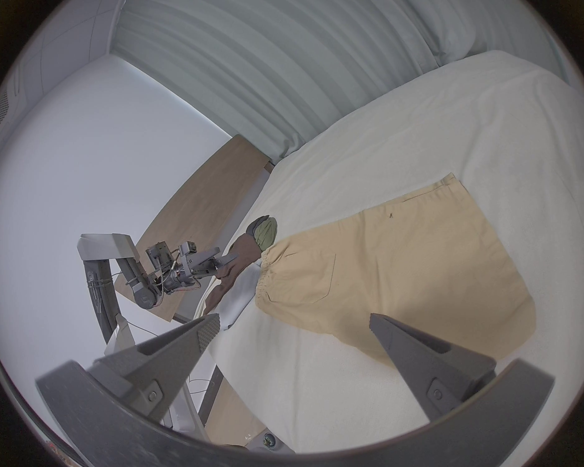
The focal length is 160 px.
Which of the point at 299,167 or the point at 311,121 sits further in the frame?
the point at 311,121

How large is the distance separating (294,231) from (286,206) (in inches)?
7.83

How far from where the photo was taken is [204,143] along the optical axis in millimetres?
1143

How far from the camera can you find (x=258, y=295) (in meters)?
0.39

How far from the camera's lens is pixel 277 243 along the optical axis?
417mm

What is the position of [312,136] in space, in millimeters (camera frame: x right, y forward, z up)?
(166, 1177, 777)

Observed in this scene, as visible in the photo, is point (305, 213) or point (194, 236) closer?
point (305, 213)

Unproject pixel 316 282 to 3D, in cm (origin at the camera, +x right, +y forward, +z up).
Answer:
(4.6, 30.0, -9.3)

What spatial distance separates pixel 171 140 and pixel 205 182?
47.6 centimetres

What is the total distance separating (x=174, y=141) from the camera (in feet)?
3.23

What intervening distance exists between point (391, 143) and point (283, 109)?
1000mm

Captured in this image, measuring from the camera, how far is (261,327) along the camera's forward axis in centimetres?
36.3

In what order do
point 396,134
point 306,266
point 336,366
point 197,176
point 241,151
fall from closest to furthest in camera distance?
point 336,366
point 306,266
point 396,134
point 197,176
point 241,151

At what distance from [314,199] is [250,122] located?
1106mm

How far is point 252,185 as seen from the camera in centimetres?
129.9

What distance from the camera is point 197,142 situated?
43.42 inches

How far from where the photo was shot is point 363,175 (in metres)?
0.41

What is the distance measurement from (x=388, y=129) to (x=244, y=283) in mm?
724

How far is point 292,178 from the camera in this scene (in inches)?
33.94

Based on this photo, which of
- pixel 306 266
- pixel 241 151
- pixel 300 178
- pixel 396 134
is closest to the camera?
pixel 306 266

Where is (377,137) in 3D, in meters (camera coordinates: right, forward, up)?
(0.300, 0.482, 0.340)

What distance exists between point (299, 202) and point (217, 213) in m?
0.70

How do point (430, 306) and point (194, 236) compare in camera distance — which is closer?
point (430, 306)
